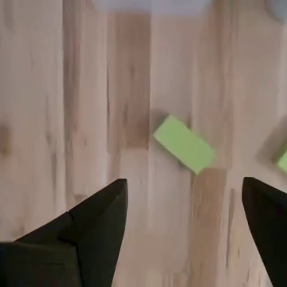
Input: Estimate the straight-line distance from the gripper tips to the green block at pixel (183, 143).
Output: 6.0 inches
